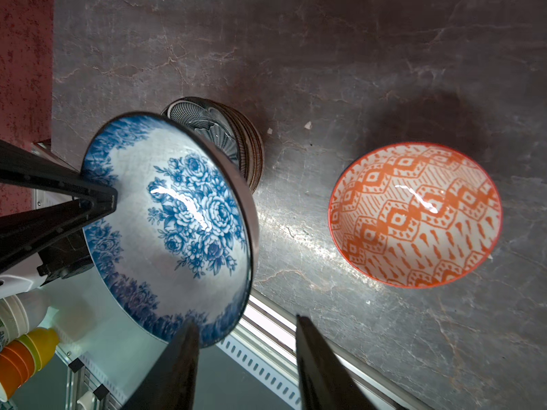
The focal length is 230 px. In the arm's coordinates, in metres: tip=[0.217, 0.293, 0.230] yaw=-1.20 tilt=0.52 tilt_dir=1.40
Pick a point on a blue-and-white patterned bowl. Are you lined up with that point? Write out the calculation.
Blue-and-white patterned bowl: pixel (173, 248)
Where the gripper would land: (322, 210)
Gap right in the image: about -0.081 m
Gap up in the image: about 0.002 m
Image right, in the arm's axes = (cos(yaw), sin(yaw)) = (cos(-1.20), sin(-1.20)) = (0.362, -0.932)
Image up, in the arm's axes = (-sin(yaw), cos(yaw)) = (0.932, 0.362)
Move = gap right * image right + gap up * image up = -0.081 * (0.362, -0.932) + 0.002 * (0.932, 0.362) = (-0.027, 0.076) m
Goal = tip + move = (0.217, 0.293) + (-0.027, 0.076) = (0.190, 0.369) m
Distance to move = sqrt((-0.027)^2 + 0.076^2) = 0.081 m
Lined up (within 0.02 m)? 0.081 >= 0.02, so no
